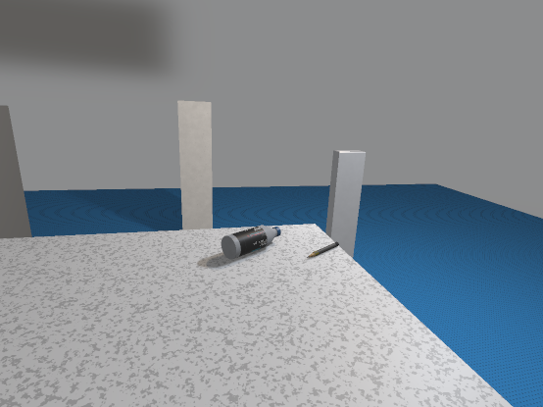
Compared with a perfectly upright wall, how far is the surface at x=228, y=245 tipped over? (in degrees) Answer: 1 degree.
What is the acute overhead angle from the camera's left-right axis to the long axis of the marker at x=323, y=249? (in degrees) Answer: 45 degrees.
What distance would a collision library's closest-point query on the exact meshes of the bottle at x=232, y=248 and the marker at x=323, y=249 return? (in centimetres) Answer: 11.5 cm.
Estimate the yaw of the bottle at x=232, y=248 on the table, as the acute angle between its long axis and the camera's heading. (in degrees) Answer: 44 degrees.
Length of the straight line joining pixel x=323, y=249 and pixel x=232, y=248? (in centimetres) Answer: 26.2 cm.
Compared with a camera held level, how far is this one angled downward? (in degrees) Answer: 16 degrees.
